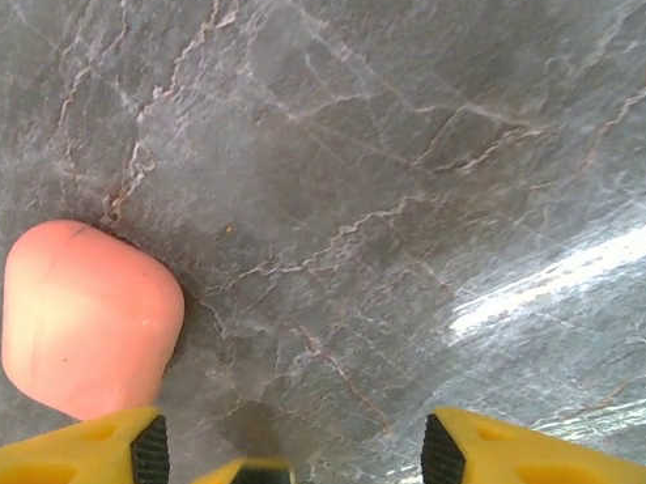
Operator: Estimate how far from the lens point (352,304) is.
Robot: Approximately 0.124 m.
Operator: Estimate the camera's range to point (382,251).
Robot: Approximately 0.115 m.
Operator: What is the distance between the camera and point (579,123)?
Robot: Approximately 0.093 m.
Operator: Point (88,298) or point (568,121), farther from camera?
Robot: Point (88,298).
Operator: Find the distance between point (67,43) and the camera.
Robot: Approximately 0.104 m.
